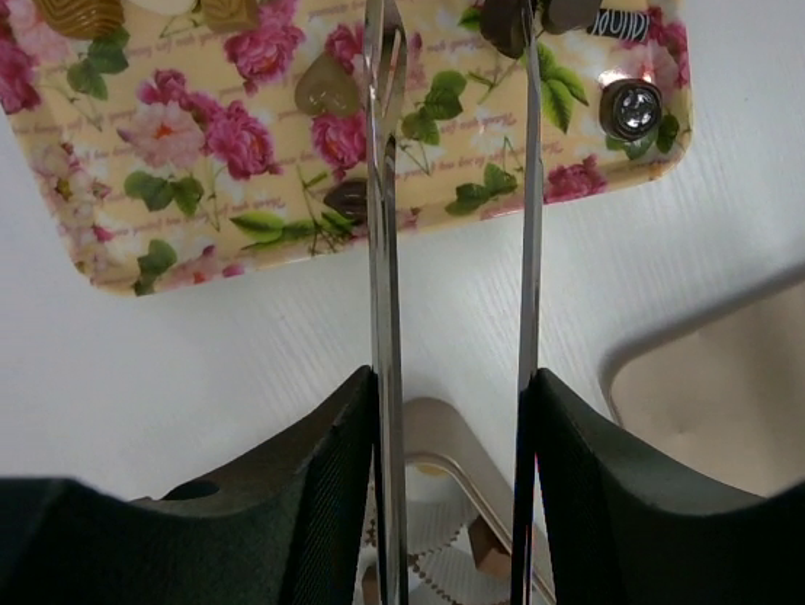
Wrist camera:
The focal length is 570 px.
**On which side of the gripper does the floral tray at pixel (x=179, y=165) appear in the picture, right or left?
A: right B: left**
B

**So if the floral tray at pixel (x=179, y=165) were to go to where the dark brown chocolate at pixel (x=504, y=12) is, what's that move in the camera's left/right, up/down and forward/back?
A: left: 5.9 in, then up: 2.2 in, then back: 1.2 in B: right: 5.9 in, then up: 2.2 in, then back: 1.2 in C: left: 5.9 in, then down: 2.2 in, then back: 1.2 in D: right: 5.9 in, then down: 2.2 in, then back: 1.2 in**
B

